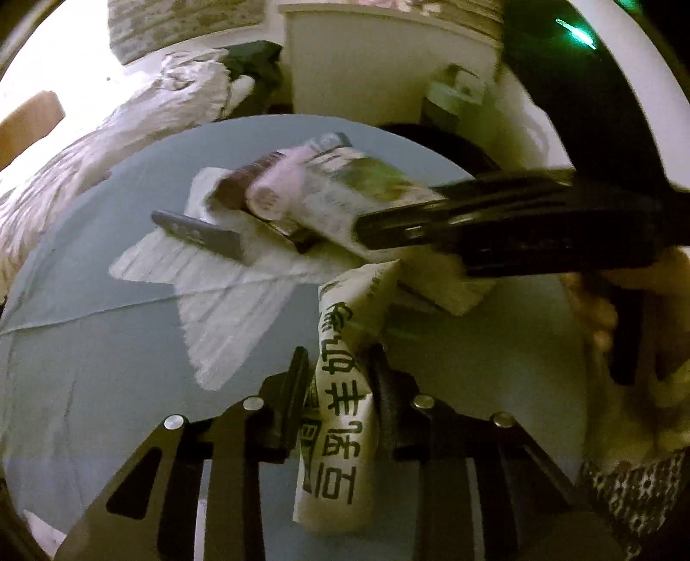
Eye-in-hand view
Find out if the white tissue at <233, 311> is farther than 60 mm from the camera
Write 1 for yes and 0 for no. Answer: 1
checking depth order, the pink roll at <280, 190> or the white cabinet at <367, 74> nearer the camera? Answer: pink roll
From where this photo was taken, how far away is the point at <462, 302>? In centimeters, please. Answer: 13.8
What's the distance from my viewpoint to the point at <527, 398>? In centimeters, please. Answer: 12.2
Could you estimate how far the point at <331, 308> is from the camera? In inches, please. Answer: 4.2
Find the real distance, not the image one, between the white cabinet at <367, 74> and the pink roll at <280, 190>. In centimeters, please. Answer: 62.6
